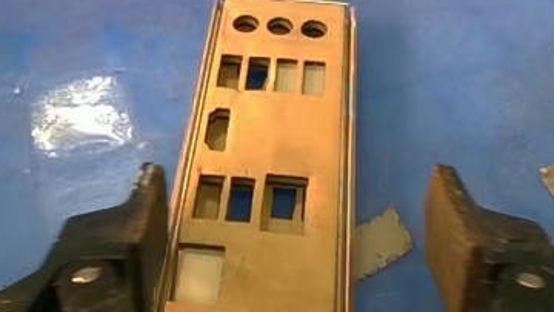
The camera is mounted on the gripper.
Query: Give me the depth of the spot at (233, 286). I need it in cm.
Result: It's about 18.7 cm away.
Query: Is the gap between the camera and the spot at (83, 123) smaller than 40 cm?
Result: Yes.
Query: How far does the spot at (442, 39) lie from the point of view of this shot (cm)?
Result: Close to 27.4 cm.
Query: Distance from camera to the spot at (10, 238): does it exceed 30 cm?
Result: No.
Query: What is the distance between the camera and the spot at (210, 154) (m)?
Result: Maybe 0.216 m.
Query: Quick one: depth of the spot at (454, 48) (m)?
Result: 0.272 m or so.
